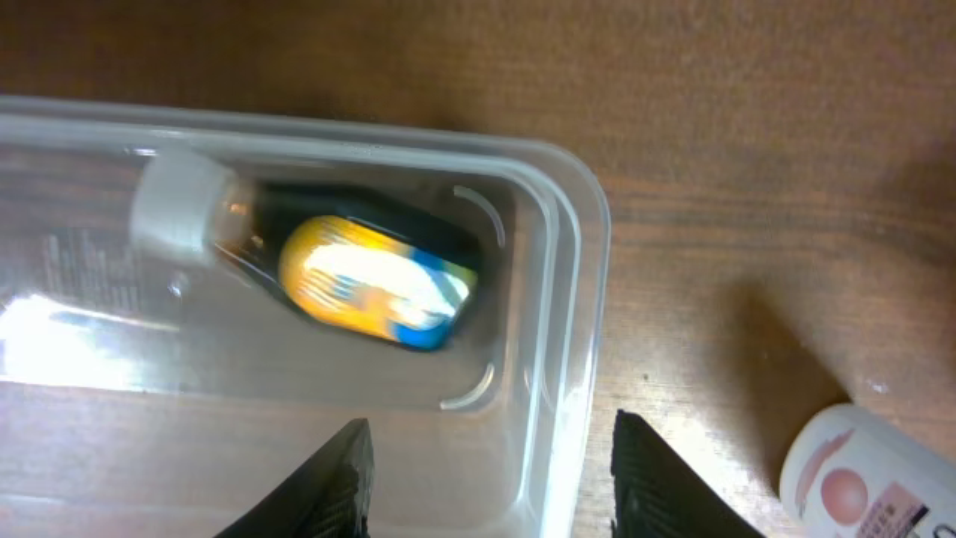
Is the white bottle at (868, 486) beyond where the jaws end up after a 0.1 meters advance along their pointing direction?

No

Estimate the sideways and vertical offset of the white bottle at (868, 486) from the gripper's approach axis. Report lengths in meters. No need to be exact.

Right 0.15 meters and down 0.08 meters

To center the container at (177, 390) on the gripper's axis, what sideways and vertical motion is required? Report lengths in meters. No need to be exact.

Left 0.14 meters and down 0.08 meters

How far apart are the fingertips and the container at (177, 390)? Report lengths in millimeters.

194 millimeters

